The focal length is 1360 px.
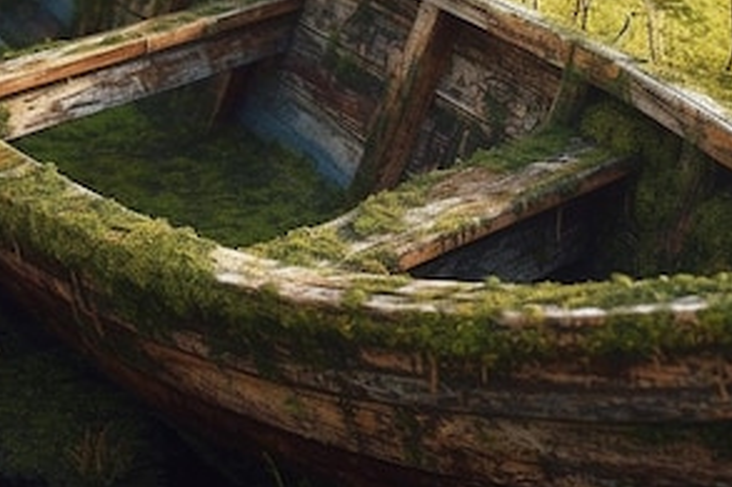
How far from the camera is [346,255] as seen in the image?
9.09 feet

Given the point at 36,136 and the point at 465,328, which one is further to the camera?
the point at 36,136

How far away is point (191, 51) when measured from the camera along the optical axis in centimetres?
413

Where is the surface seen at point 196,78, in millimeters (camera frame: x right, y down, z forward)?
(-518, -504, 4150)

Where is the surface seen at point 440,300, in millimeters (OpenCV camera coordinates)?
(126, 96, 2297)

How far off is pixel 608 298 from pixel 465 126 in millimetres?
1567

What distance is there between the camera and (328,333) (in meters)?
2.41

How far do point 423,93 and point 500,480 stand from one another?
152cm

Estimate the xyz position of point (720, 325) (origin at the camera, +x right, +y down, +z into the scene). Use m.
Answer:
(0.52, 0.12, 2.00)

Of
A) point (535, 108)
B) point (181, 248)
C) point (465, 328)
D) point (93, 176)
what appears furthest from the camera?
point (93, 176)

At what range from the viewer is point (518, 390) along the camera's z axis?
7.45 feet

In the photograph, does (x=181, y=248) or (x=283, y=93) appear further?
(x=283, y=93)

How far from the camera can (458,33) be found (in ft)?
12.1

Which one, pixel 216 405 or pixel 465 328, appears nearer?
pixel 465 328

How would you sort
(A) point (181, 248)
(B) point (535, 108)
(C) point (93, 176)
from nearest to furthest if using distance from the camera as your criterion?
(A) point (181, 248)
(B) point (535, 108)
(C) point (93, 176)

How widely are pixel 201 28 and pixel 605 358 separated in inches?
90.2

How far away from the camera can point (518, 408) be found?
7.53 ft

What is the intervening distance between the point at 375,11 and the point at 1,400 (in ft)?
5.02

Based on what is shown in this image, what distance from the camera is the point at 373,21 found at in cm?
400

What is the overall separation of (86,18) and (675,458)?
3358 millimetres

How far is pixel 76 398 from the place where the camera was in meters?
3.40

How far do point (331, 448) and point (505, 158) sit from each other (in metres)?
0.87

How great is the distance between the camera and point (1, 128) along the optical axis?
3.75 metres
